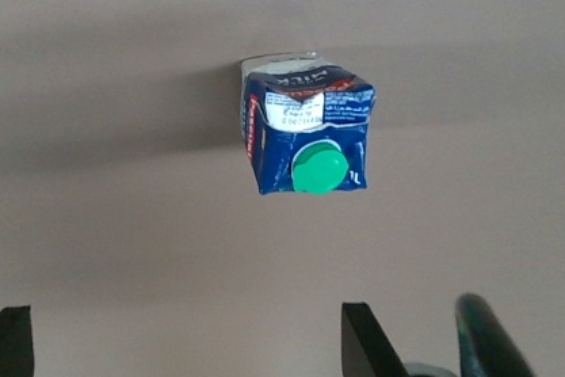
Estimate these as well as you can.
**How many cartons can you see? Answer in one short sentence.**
I can see one carton.

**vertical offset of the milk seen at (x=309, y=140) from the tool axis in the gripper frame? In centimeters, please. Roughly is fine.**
up by 3 cm

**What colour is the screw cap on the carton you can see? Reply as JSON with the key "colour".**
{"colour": "green"}

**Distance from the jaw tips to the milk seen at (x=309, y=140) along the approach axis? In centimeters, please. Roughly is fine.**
approx. 15 cm

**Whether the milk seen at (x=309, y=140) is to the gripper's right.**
yes

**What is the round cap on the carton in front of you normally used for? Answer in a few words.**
Closing and opening the carton

